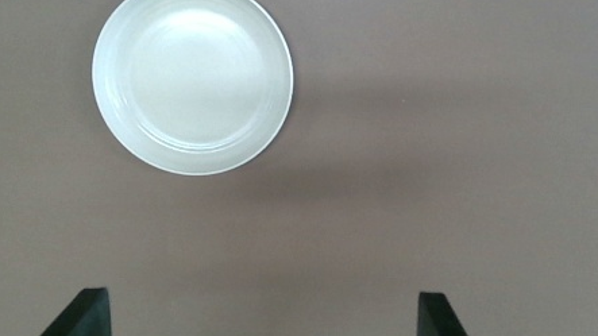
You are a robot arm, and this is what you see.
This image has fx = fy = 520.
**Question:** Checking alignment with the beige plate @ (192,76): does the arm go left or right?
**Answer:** I'd say left.

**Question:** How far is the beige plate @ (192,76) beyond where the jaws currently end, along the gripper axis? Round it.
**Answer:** 15in more.

